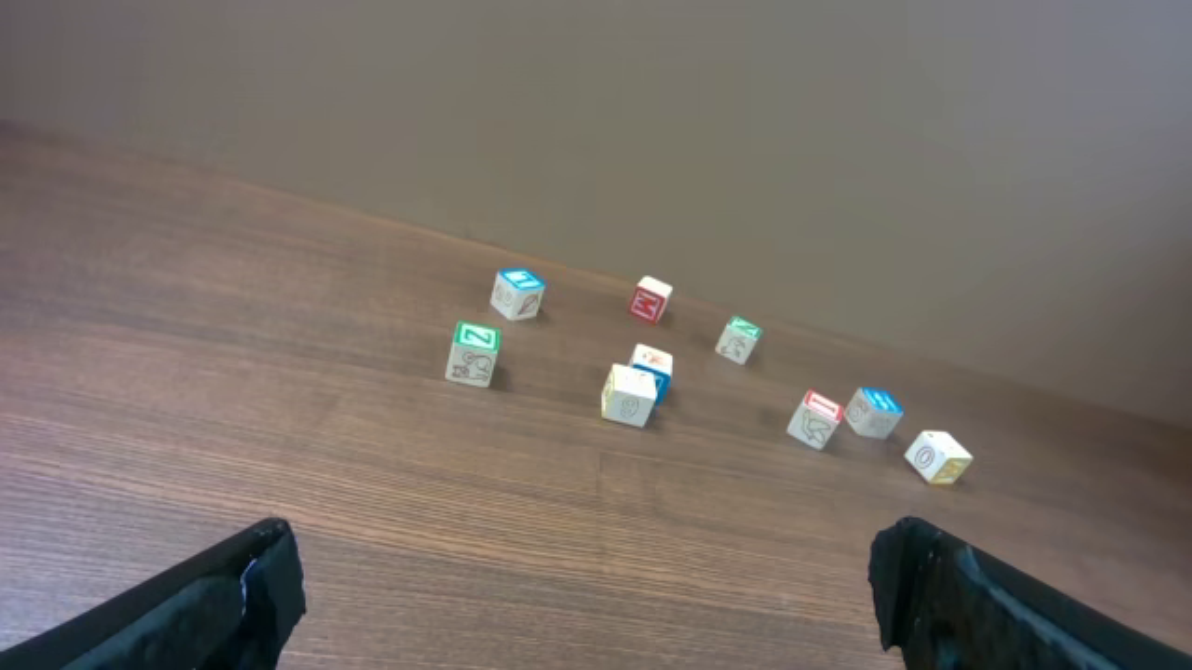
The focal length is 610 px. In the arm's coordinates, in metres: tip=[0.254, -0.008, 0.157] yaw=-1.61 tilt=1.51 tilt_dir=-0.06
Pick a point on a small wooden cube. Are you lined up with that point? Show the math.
Small wooden cube: pixel (477, 337)
Where the gripper would land if lowered vertically: below the image
Gap right in the image: about -0.039 m
Gap up in the image: about 0.281 m
Image right, in the arm's axes = (cos(yaw), sin(yaw)) = (cos(-1.61), sin(-1.61)) = (-0.039, -0.999)
Image up, in the arm's axes = (-sin(yaw), cos(yaw)) = (0.999, -0.039)
Move = gap right * image right + gap up * image up = -0.039 * (-0.039, -0.999) + 0.281 * (0.999, -0.039) = (0.282, 0.028) m
Goal = tip + move = (0.254, -0.008) + (0.282, 0.028) = (0.536, 0.020) m
Length of the move = sqrt(0.282^2 + 0.028^2) = 0.283 m
Lined up (within 0.02 m)? 0.283 >= 0.02, so no
